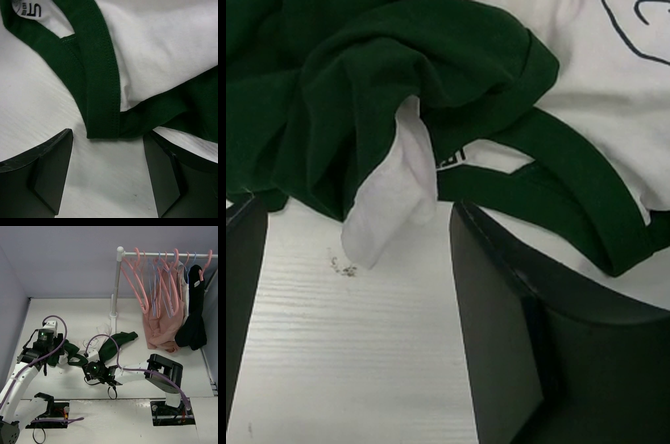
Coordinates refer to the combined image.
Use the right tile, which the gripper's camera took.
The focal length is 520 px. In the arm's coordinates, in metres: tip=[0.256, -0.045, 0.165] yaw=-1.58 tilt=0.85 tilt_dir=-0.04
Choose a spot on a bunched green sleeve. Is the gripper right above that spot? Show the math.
Bunched green sleeve: pixel (313, 79)
Spot straight below the gripper: (354, 189)
Offset right in the picture ~ -0.018 m
Offset up in the picture ~ 0.045 m
Picture right, in the arm's axes = (cos(yaw), sin(yaw)) = (cos(-1.58), sin(-1.58)) = (-0.009, -1.000)
Picture up, in the arm's axes = (-sin(yaw), cos(yaw)) = (1.000, -0.009)
Move = offset right * picture right + offset up * picture up = -0.018 * (-0.009, -1.000) + 0.045 * (1.000, -0.009) = (0.045, 0.018) m
New position = tip + move = (0.256, -0.045) + (0.045, 0.018) = (0.301, -0.027) m
Length of the move = sqrt(0.045**2 + 0.018**2) = 0.048 m
Lined up (within 0.02 m)? 0.048 >= 0.02, so no
